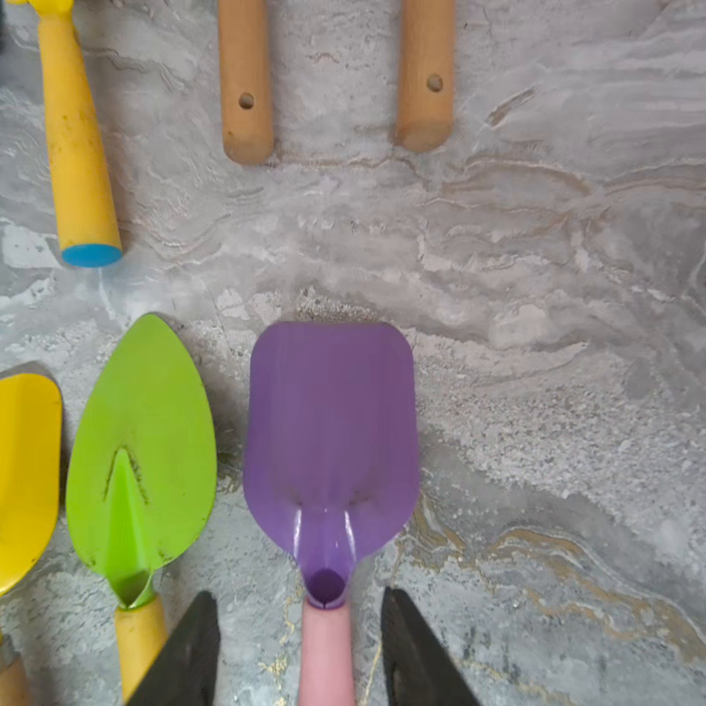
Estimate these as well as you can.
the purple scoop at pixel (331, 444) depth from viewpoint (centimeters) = 16
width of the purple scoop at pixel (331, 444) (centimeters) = 7
